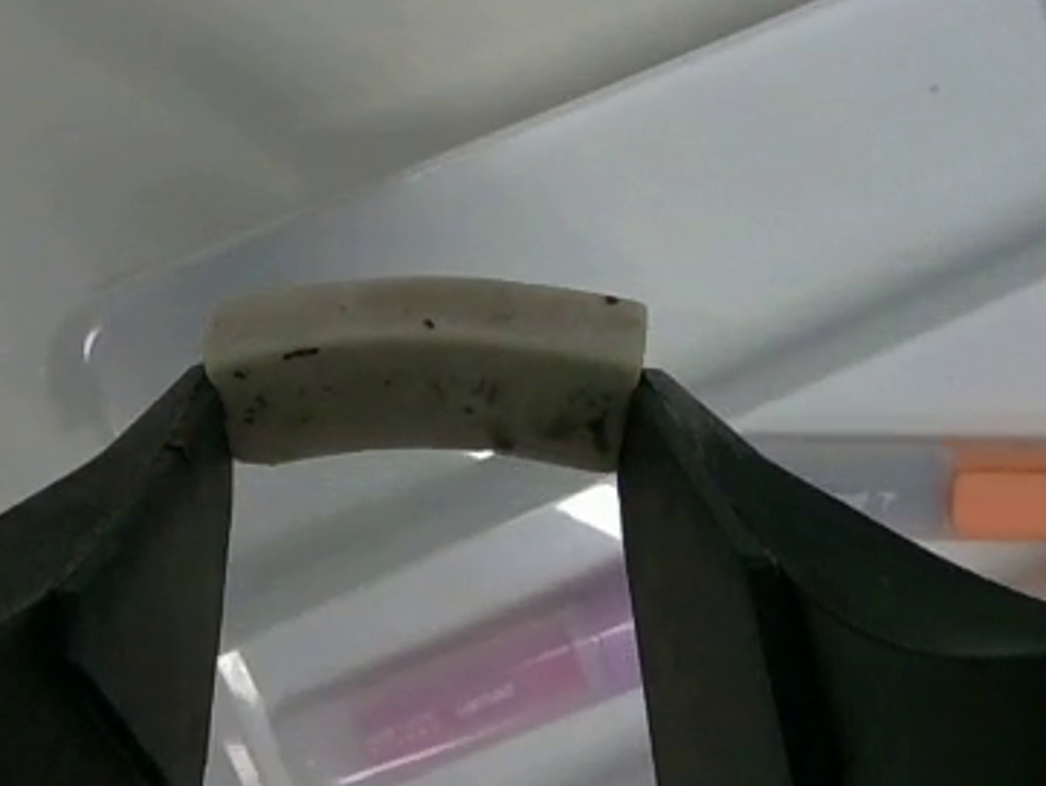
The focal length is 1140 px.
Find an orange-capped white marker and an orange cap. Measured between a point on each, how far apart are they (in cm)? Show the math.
Orange-capped white marker: pixel (931, 488), depth ≈ 29.0 cm
Orange cap: pixel (1021, 488), depth ≈ 28.5 cm
Offset across the image ≈ 2.1 cm
Depth offset = 29.0 - 28.5 = 0.5 cm
Straight-line distance = sqrt(offset across the image^2 + depth offset^2) = sqrt(2.1^2 + 0.5^2) = 2.2 cm
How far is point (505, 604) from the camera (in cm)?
27.7
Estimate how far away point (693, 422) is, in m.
0.122
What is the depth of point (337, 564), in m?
0.271
